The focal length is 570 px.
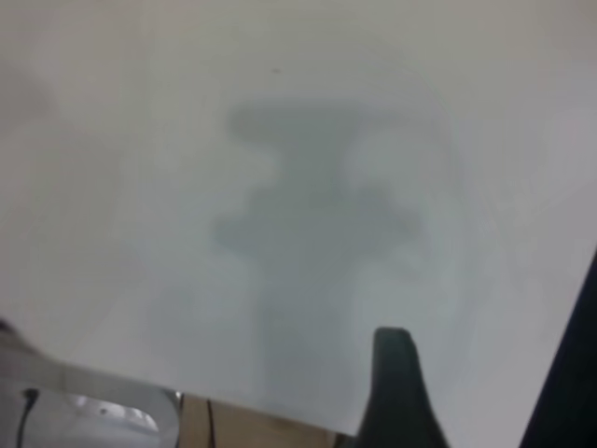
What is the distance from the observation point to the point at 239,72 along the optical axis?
0.419m

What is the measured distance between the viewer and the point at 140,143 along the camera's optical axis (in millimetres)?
417

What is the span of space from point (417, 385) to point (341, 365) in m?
0.374

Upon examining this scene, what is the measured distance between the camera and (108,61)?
40.5 cm

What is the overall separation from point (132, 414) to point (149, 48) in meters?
0.280

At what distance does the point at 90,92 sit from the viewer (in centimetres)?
40.6

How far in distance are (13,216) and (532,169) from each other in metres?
0.400

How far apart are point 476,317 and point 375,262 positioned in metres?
0.100

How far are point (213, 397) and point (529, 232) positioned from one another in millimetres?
290

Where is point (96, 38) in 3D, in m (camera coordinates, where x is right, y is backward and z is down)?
(-0.138, -0.401, -0.133)

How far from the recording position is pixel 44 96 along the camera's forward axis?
40.2cm

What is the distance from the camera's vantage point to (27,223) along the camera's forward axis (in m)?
0.414

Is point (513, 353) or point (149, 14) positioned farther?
point (513, 353)

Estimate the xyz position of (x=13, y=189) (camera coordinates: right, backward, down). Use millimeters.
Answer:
(-200, -409, -28)

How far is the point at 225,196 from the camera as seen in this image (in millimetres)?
432

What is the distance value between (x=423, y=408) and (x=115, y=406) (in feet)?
1.320

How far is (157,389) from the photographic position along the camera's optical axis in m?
0.450

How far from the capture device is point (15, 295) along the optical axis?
0.421 metres

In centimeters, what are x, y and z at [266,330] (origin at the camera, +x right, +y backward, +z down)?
(-2.2, -45.2, 8.1)
